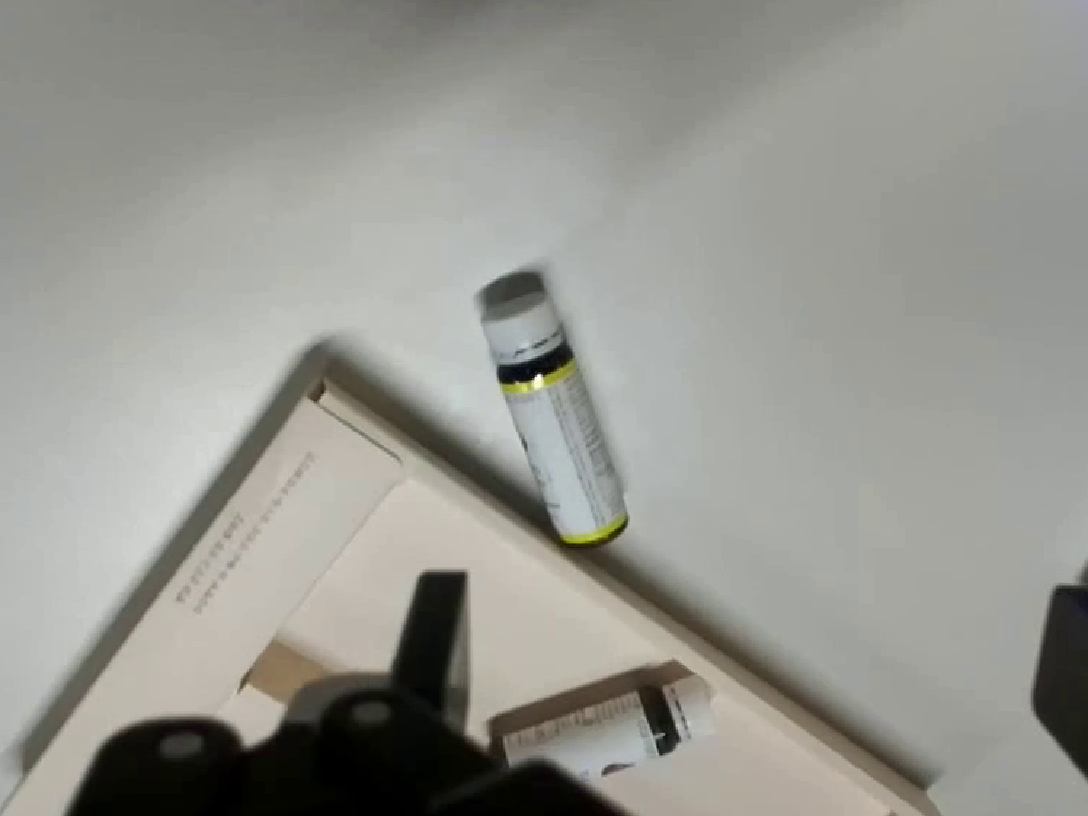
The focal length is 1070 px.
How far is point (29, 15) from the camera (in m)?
0.278
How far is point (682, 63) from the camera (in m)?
0.306
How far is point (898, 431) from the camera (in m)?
0.363
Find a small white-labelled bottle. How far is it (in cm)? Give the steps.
Pixel: (623, 732)
Edge pixels: (600, 702), (623, 768)
Span in pixels = √((623 − 600)² + (768 − 702)²) = 70 px
Real span ≈ 2.4 cm
Depth = focal length × real span ÷ span in pixels = 1070 × 2.4 ÷ 70 = 36.7 cm
